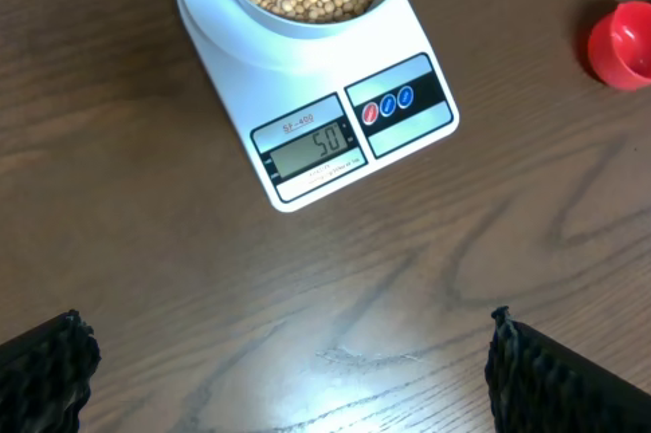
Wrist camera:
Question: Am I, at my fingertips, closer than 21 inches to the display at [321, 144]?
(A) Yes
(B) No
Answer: A

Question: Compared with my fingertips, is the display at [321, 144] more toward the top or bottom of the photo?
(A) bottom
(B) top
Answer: B

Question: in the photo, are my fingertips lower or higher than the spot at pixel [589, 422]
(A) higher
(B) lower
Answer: A

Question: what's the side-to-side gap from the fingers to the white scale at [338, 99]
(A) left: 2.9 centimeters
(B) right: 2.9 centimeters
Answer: B

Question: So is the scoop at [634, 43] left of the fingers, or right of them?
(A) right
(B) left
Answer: A

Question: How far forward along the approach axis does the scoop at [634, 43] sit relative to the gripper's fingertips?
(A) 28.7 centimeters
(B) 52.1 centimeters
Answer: A

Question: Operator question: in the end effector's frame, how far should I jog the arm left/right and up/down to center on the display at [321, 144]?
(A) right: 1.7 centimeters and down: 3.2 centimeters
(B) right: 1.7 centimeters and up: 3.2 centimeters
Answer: A

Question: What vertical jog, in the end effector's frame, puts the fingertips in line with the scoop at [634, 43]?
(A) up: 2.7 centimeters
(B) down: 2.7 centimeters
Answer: A

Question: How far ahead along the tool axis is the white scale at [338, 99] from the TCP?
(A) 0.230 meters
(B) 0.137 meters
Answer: A

